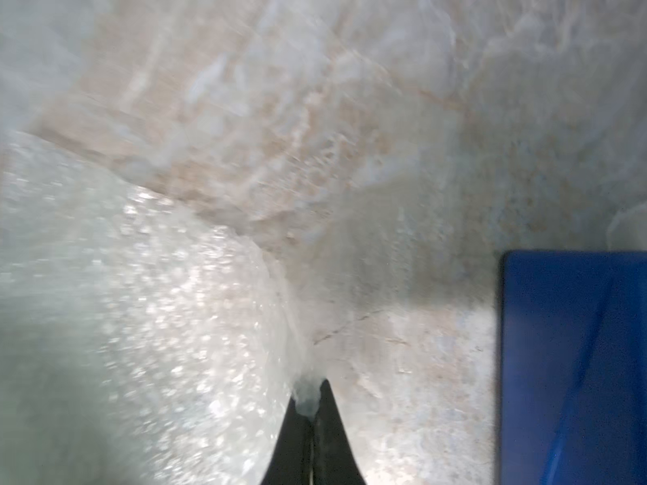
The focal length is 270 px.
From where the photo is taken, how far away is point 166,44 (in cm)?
17.0

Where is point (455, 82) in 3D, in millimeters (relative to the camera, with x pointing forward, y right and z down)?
(149, 70, -80)

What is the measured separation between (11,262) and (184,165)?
14.4 centimetres

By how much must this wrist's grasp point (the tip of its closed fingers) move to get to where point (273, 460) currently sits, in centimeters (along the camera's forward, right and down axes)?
(-3.4, -0.6, -0.4)

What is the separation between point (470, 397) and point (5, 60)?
14.71 inches

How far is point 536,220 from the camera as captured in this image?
0.143 meters

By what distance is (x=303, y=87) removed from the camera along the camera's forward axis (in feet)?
0.515

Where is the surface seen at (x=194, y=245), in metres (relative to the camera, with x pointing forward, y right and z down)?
(0.161, -0.078, 0.002)

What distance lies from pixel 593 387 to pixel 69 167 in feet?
0.924

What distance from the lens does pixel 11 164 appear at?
0.182 meters

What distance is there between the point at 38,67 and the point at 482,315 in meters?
0.328

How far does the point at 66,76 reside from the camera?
0.590ft

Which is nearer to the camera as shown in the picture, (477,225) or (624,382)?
(624,382)

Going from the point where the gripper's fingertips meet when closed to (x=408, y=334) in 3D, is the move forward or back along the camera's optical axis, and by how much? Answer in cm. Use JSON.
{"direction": "forward", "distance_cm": 5.1}

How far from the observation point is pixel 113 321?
0.165 meters

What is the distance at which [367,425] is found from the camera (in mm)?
147

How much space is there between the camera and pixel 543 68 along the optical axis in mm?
145

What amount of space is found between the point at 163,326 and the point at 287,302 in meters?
0.079

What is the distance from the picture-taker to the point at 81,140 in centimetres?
17.5

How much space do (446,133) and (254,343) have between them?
0.150 meters

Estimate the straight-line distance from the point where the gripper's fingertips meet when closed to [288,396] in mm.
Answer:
66

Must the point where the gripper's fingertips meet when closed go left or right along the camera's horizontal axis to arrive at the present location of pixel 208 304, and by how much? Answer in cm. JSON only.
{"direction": "left", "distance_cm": 6.3}

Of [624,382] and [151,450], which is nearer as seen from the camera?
[624,382]

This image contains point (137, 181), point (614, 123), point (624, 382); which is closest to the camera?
point (624, 382)

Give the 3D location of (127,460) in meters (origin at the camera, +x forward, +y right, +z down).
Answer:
(0.160, -0.120, 0.124)

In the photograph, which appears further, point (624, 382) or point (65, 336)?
point (65, 336)

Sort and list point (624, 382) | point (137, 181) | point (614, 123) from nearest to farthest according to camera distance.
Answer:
point (624, 382) < point (614, 123) < point (137, 181)
